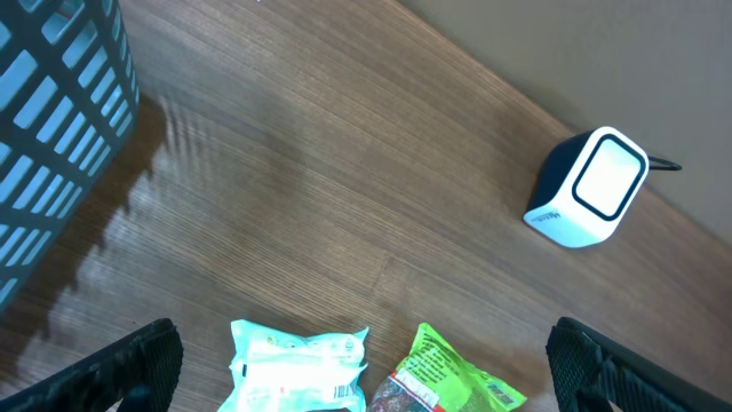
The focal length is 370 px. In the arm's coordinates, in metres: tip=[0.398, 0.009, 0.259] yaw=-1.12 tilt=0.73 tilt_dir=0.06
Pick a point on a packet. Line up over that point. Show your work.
Packet: at (295, 372)
Going straight down, the gripper lands at: (273, 298)
Gap right in the image ≈ 0.019 m
Gap up in the image ≈ -0.059 m
Image right, in the arm's axes = (cos(yaw), sin(yaw)) = (cos(-1.12), sin(-1.12)) = (0.436, -0.900)
Image up, in the arm's axes = (-sin(yaw), cos(yaw)) = (0.900, 0.436)
Move = gap right × image right + gap up × image up = 0.019 × (0.436, -0.900) + (-0.059) × (0.900, 0.436) = (-0.045, -0.043) m
New position = tip + move = (0.398, 0.009) + (-0.045, -0.043) = (0.353, -0.034) m
Length of the move = √((-0.045)² + (-0.043)²) = 0.062 m
Lined up to begin with (within 0.02 m)? 0.062 ≥ 0.02, so no
